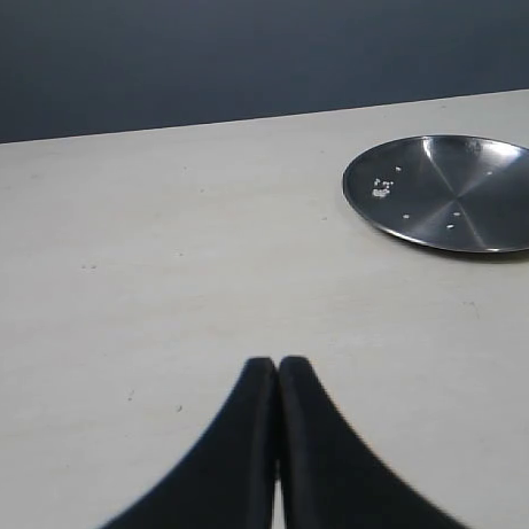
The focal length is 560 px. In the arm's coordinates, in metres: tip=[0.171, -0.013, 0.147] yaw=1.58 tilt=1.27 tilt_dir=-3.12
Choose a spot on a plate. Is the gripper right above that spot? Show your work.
Plate: at (466, 193)
Going straight down, the gripper lands: below the picture
Offset right in the picture ≈ 0.168 m
Offset up in the picture ≈ 0.348 m
Picture right, in the arm's axes = (cos(yaw), sin(yaw)) = (cos(1.58), sin(1.58)) = (-0.009, 1.000)
Picture up, in the arm's axes = (-sin(yaw), cos(yaw)) = (-1.000, -0.009)
Move = offset right · picture right + offset up · picture up = 0.168 · (-0.009, 1.000) + 0.348 · (-1.000, -0.009) = (-0.350, 0.165) m
Target = tip + move = (0.171, -0.013) + (-0.350, 0.165) = (-0.179, 0.152) m
Distance to move = √((-0.350)² + 0.165²) = 0.387 m
Lined up (within 0.02 m)? 0.387 ≥ 0.02, so no
